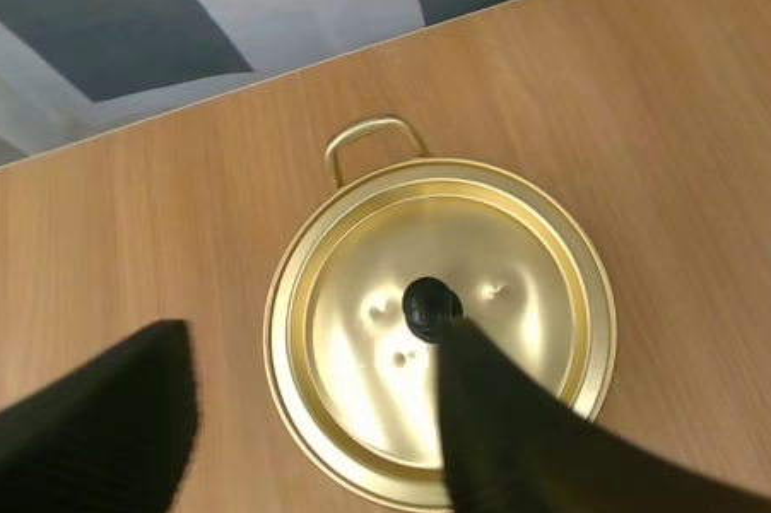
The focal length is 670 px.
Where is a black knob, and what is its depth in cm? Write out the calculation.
Pixel: (429, 303)
Edge pixels: (409, 327), (448, 288)
Size in pixels = sqrt((448 - 409)^2 + (327 - 288)^2) = 55 px
Real size ≈ 2.5 cm
Depth = focal length * real size / size in pixels = 670 * 2.5 / 55 = 30.5 cm
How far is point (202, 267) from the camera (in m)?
0.442
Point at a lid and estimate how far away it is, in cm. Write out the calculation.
Pixel: (460, 223)
Edge pixels: (359, 493), (513, 174)
Size in pixels = sqrt((513 - 359)^2 + (493 - 174)^2) = 354 px
Real size ≈ 17.1 cm
Depth = focal length * real size / size in pixels = 670 * 17.1 / 354 = 32.4 cm
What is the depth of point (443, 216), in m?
0.353
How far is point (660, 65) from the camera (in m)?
0.429
